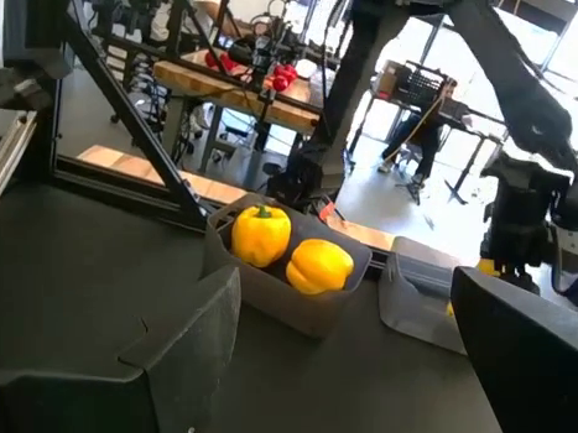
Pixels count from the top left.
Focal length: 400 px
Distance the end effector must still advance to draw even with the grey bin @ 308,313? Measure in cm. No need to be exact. about 30 cm
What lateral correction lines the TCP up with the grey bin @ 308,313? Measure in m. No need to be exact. left: 0.02 m
